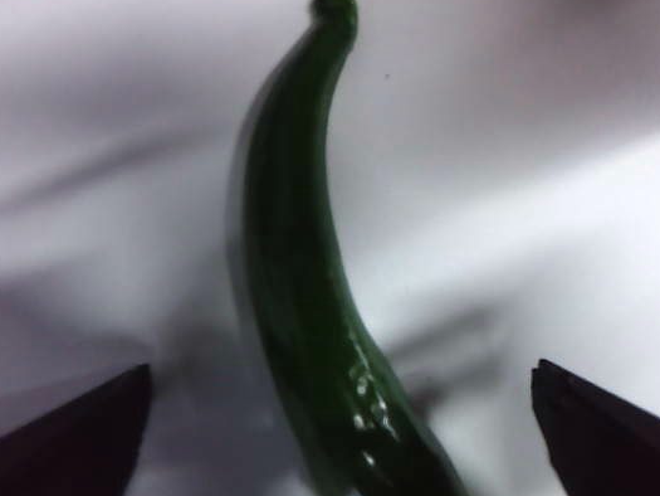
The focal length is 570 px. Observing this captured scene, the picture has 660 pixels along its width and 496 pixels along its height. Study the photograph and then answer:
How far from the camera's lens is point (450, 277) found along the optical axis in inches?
5.74

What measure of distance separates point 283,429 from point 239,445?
0.04m

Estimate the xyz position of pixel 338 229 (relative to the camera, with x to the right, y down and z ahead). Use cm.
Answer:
(0.2, -0.5, 14.2)

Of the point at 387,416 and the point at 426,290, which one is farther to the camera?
the point at 426,290

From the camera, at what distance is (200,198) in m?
0.14

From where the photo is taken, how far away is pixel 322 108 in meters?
0.14

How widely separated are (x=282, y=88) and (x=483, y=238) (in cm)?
6.3

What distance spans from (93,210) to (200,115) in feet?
0.11

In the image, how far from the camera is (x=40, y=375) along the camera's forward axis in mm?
131

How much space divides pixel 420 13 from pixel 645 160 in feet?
0.24

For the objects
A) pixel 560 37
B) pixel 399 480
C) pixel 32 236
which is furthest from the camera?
pixel 560 37

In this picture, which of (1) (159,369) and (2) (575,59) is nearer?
(1) (159,369)

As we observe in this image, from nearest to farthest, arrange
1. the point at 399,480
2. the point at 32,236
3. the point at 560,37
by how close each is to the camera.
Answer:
the point at 399,480
the point at 32,236
the point at 560,37

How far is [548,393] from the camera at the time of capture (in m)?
0.12

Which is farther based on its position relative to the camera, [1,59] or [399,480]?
[1,59]

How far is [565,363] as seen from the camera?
15.0 cm

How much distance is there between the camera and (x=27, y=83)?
5.49 inches

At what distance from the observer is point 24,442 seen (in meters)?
0.10

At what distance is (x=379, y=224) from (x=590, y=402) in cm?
6.3

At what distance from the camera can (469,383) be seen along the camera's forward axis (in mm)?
145

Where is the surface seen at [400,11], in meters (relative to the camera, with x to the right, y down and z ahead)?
(0.018, -0.061, 0.150)

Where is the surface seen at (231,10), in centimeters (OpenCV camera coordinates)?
(-2.5, -5.9, 14.7)

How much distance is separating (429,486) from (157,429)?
64 millimetres
